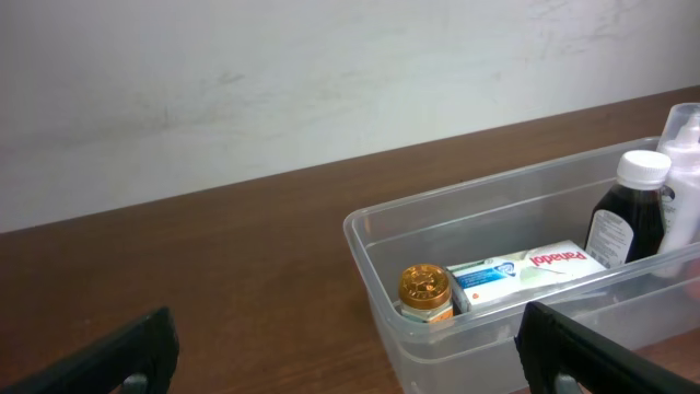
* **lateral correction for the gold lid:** Right.
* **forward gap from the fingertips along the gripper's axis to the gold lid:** 0.144 m.
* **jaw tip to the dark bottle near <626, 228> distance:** 0.287 m.
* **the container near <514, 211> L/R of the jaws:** Right.
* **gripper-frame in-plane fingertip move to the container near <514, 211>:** Right by 0.149 m, down by 0.083 m.
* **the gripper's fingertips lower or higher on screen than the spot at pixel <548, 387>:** Higher.
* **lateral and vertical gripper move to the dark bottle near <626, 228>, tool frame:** Right by 0.219 m, down by 0.073 m.
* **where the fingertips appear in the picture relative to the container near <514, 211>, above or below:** Below.
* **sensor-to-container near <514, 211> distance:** 0.326 m.
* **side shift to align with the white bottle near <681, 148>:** Right by 0.252 m.
